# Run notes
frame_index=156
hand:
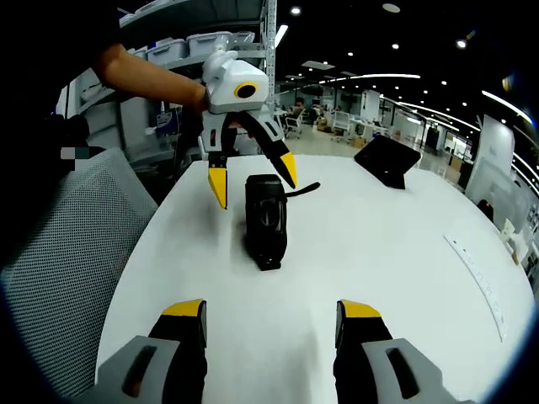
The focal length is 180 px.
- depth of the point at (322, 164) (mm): 509
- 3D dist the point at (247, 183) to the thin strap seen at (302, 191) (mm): 173
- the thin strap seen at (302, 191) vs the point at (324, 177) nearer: thin strap seen at (302, 191)
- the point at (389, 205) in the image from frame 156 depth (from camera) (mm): 327
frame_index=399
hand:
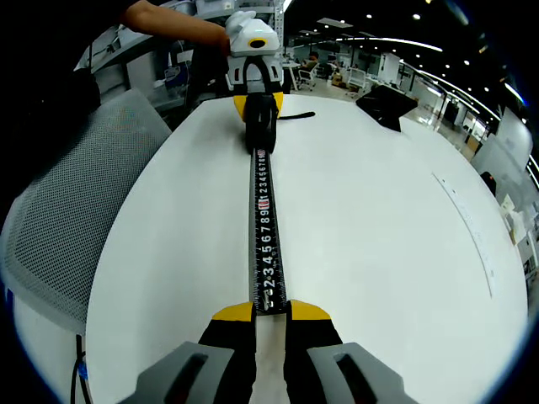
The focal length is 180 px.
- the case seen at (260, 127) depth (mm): 228
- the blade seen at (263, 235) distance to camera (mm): 157
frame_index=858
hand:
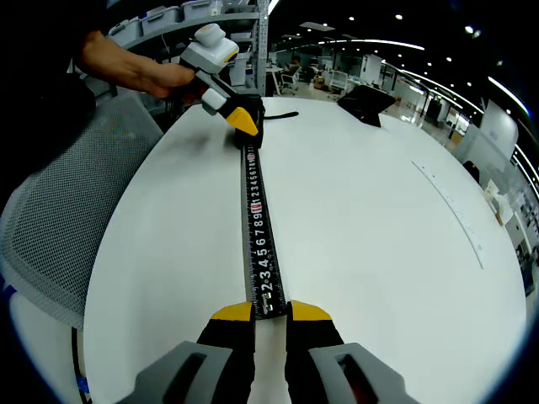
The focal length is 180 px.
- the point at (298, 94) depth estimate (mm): 3346
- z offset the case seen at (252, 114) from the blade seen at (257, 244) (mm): 87
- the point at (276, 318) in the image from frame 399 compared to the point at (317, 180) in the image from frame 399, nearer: point at (276, 318) in the image from frame 399
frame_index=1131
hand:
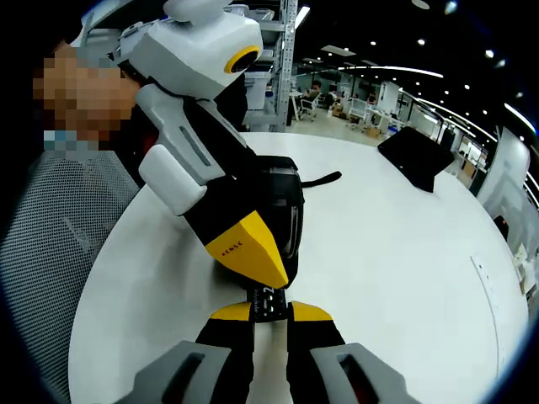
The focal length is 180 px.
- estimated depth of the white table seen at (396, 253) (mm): 175
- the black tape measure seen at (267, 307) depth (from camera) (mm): 109
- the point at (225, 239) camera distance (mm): 89
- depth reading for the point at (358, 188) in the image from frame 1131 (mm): 273
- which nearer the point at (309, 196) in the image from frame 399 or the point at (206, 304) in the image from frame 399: point at (206, 304) in the image from frame 399
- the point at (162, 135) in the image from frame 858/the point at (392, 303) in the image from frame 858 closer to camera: point at (392, 303) in the image from frame 858
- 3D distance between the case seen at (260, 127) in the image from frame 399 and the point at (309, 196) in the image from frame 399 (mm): 119
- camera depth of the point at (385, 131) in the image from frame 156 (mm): 3772
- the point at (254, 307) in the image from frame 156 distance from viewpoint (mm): 163
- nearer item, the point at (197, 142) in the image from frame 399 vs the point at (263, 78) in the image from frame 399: point at (263, 78) in the image from frame 399
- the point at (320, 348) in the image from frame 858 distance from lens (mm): 55
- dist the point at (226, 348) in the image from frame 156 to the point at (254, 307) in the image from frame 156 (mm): 53
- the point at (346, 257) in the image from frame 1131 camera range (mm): 171
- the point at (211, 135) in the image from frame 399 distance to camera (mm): 309
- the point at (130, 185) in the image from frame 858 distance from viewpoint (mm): 218
